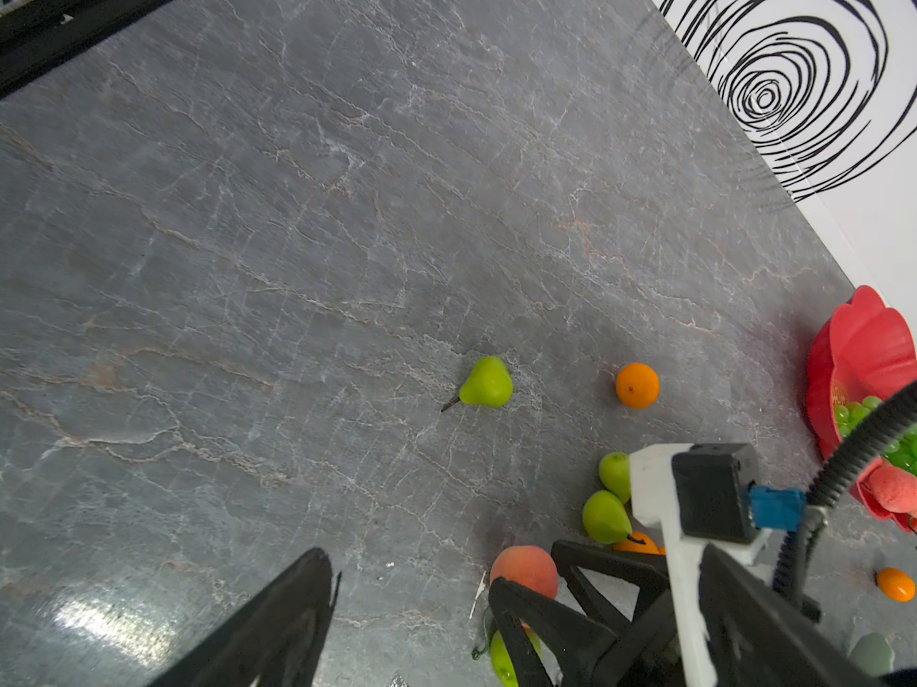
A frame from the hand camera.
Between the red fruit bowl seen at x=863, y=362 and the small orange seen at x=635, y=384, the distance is seventeen inches.
